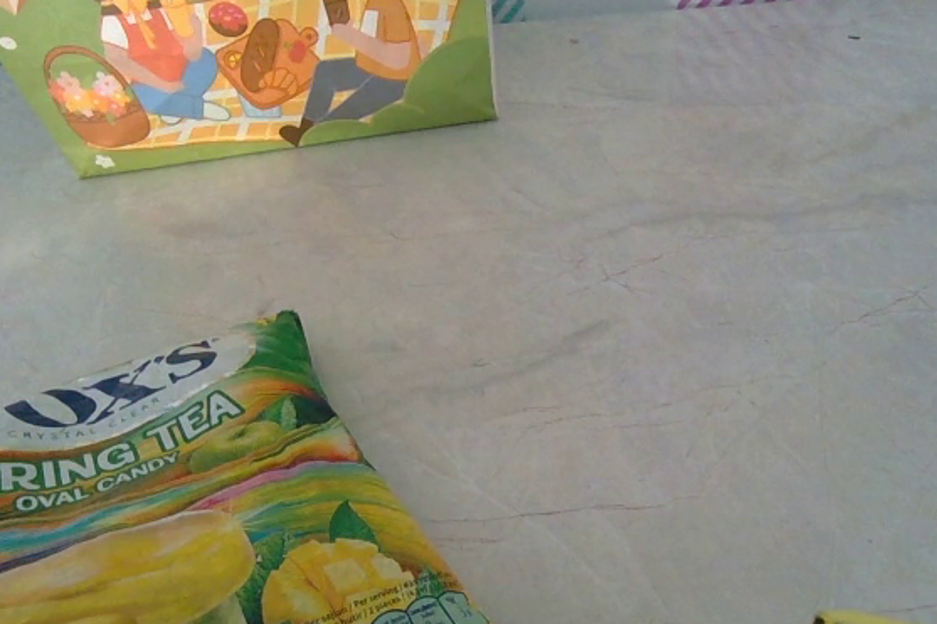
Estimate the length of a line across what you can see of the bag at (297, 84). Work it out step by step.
True size: about 20.9 cm
Edges: (17, 84), (492, 84)
Size in pixels = 492 - 17 = 475 px
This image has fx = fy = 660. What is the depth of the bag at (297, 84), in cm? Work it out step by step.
Depth = focal length * true size / size in pixels = 660 * 20.9 / 475 = 29.0 cm
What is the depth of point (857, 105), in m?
0.29
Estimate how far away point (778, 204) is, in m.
0.25
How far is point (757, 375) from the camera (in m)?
0.20
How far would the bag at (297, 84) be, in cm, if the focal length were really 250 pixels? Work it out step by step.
Depth = focal length * true size / size in pixels = 250 * 20.9 / 475 = 11.0 cm
